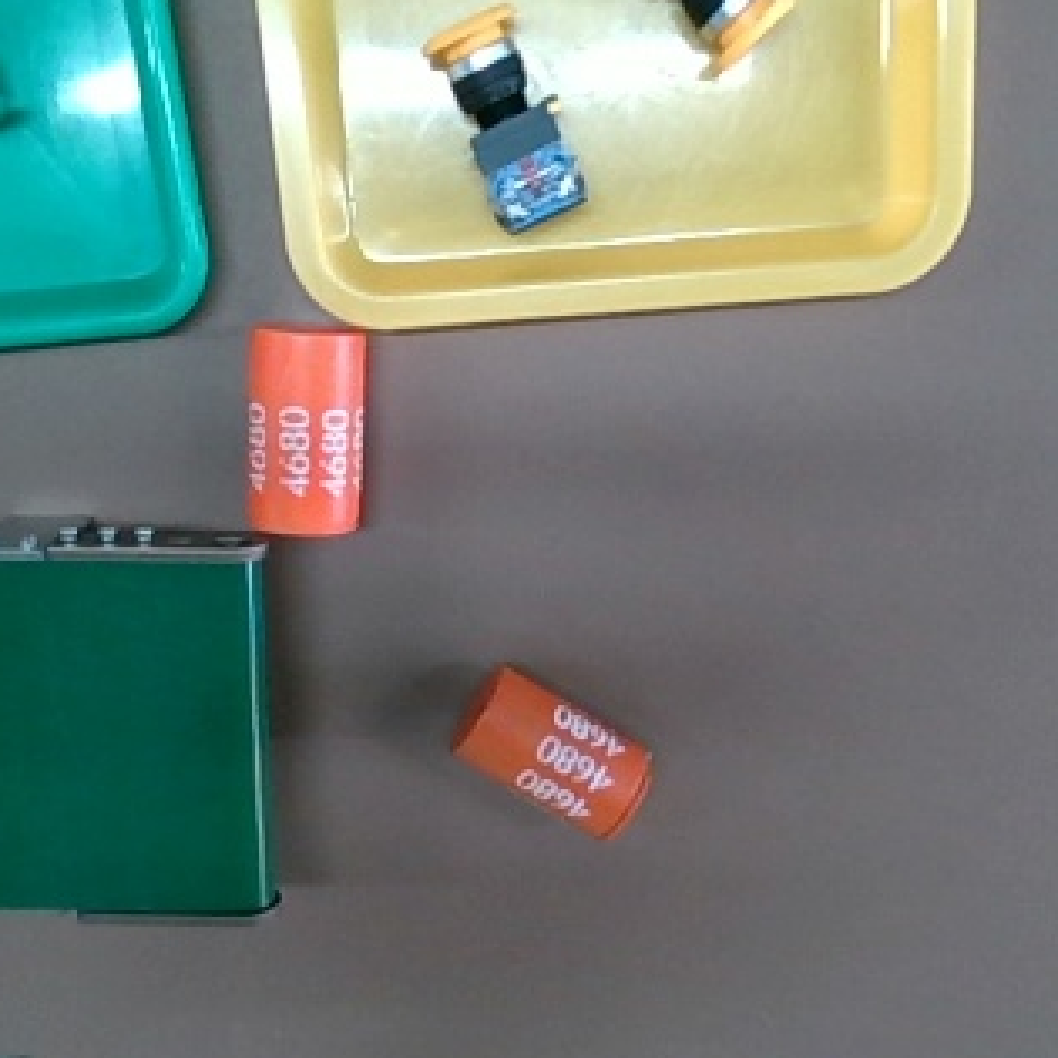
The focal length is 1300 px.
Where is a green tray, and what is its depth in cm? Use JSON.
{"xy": [55, 230], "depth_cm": 52.5}
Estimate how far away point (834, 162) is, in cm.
52.0
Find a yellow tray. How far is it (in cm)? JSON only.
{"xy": [801, 172], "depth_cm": 52.1}
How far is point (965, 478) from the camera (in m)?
0.558
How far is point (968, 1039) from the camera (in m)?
0.640
